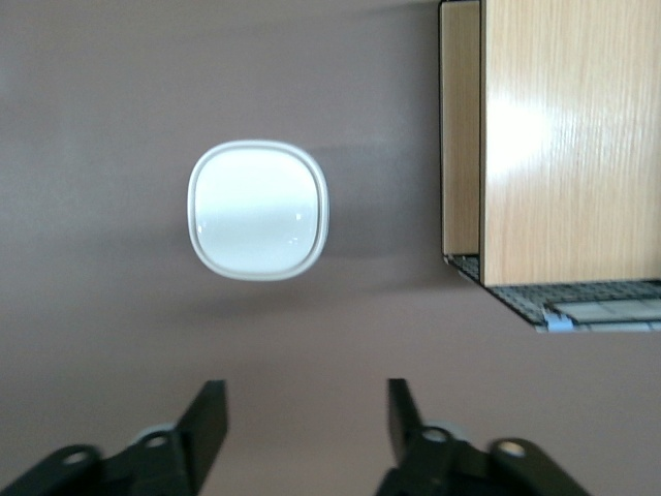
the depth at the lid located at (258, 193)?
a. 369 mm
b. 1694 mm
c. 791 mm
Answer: a
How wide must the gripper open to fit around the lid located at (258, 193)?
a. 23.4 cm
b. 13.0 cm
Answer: b
